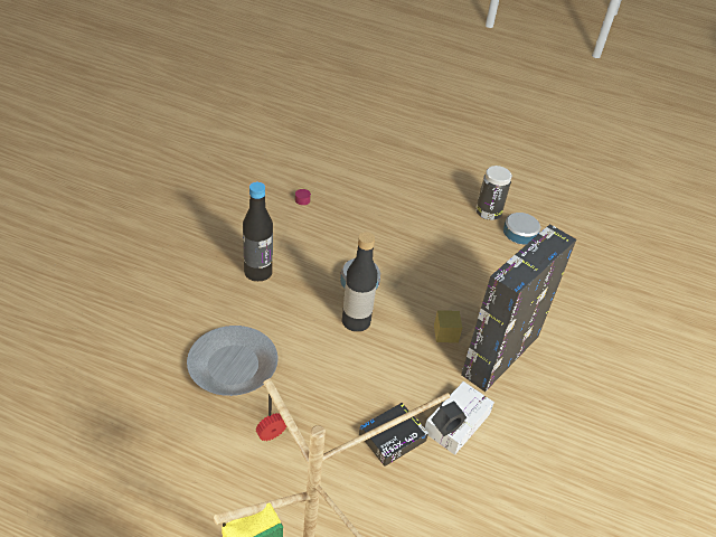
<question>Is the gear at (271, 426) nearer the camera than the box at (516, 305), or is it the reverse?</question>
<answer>That would be the gear.</answer>
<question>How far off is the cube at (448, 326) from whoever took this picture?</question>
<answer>1.47m from the camera.</answer>
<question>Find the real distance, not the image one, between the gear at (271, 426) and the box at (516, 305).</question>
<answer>Straight line: 0.51m.</answer>
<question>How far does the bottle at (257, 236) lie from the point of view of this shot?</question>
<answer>Somewhere near 1.49m.</answer>
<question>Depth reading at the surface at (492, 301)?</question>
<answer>That's 1.28m.</answer>
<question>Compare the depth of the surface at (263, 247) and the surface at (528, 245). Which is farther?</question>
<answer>My answer is the surface at (263, 247).</answer>
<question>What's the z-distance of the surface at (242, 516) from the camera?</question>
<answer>It's 0.82m away.</answer>
